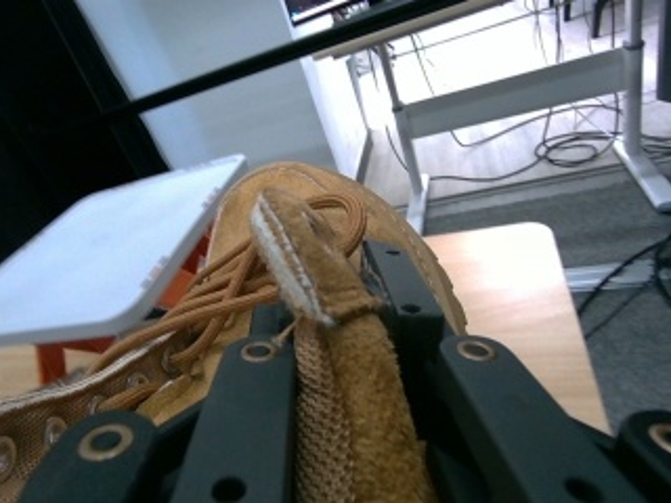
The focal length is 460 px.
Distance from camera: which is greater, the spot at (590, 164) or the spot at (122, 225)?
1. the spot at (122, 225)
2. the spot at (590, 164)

2. the spot at (590, 164)

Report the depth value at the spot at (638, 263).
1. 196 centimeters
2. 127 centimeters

2. 127 centimeters

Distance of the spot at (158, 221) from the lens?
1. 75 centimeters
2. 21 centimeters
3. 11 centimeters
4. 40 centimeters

4. 40 centimeters

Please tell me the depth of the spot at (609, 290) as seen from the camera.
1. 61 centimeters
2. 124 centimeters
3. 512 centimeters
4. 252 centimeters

2. 124 centimeters

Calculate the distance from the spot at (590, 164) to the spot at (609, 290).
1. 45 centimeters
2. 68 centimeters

2. 68 centimeters

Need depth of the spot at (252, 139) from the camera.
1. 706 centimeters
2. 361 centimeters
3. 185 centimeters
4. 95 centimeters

3. 185 centimeters

